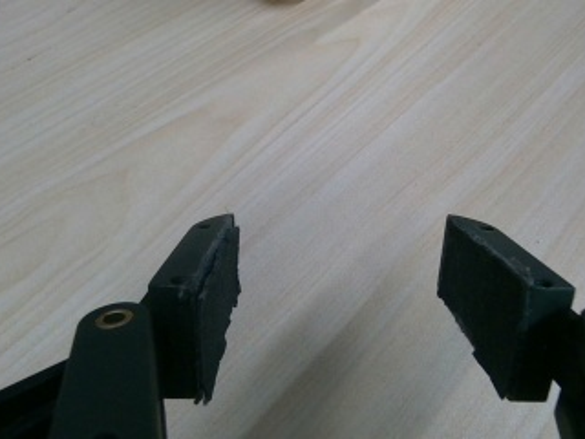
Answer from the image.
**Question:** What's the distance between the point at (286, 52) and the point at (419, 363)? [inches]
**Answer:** around 6.2 inches

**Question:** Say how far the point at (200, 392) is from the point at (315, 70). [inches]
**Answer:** around 6.4 inches

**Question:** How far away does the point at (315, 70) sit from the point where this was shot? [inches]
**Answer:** around 7.7 inches

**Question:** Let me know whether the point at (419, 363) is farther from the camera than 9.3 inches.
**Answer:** nope

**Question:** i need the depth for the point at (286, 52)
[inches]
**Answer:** around 8.0 inches

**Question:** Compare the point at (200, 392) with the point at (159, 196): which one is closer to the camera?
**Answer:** the point at (200, 392)

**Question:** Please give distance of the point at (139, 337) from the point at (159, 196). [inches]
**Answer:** around 4.2 inches

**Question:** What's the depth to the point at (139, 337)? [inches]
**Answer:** around 2.6 inches

